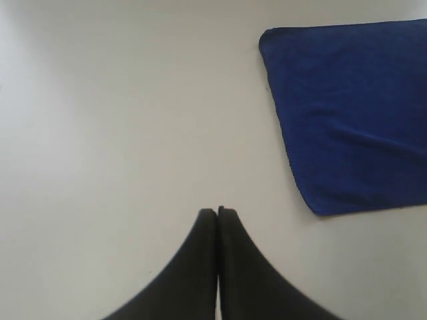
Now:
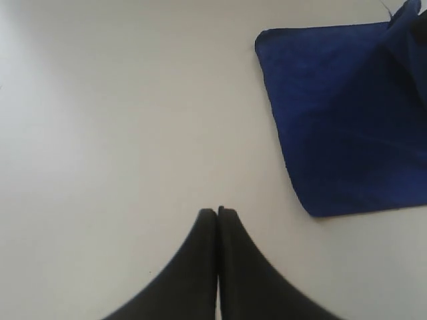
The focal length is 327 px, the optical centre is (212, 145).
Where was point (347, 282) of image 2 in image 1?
[351, 280]
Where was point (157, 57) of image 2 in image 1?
[161, 56]
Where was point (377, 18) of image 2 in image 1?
[378, 18]
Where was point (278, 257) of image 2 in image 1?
[282, 255]
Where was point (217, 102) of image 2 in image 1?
[220, 101]
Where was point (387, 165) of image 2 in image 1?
[390, 164]
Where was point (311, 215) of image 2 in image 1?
[315, 214]
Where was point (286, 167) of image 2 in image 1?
[290, 166]
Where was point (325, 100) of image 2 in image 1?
[329, 99]
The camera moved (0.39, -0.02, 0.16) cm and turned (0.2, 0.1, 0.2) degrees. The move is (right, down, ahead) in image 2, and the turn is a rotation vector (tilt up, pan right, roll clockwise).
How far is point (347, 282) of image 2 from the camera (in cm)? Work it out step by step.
Same point in image 1: (351, 280)
Lens distortion: small
Corrected for the turn = (351, 280) rotated by (-0.2, -0.1, -0.2) degrees = (351, 281)
Disparity in x = 351 − 347 = 4 px, too small to triangulate
Depth by eye ≈ 32.8 cm
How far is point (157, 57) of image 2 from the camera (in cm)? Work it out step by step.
Same point in image 1: (161, 56)
Lens distortion: small
Corrected for the turn = (161, 56) rotated by (-0.2, -0.1, -0.2) degrees = (160, 57)
Disparity in x = 160 − 157 = 3 px, too small to triangulate
Depth by eye ≈ 49.7 cm
